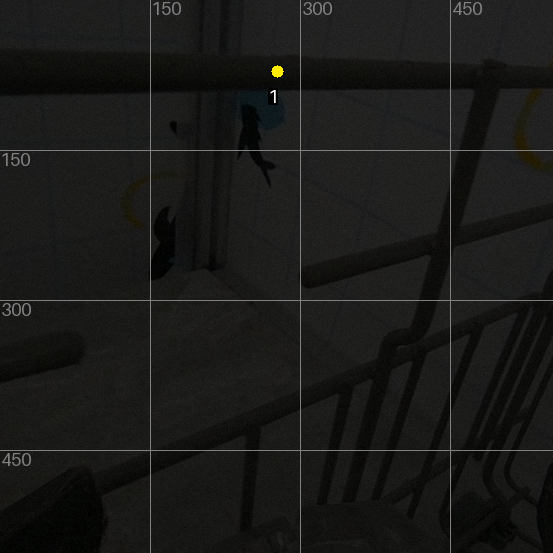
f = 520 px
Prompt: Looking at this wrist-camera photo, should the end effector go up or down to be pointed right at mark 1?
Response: Up.

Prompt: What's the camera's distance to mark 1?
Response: 7.6 cm.

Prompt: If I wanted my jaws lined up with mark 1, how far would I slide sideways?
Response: 0.7 cm to the left.

